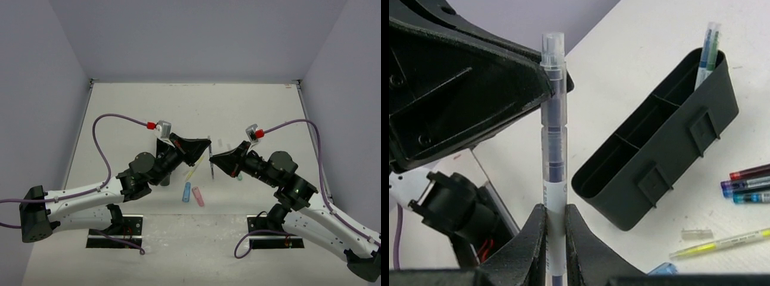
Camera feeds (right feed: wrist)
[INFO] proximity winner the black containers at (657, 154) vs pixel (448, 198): The black containers at (657, 154)
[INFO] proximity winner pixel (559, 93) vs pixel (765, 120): Pixel (559, 93)
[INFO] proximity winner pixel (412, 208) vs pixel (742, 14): Pixel (412, 208)
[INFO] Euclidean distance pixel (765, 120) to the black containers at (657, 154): 15.4 cm
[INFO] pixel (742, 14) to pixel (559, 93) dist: 56.6 cm
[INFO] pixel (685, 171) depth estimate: 46.1 cm
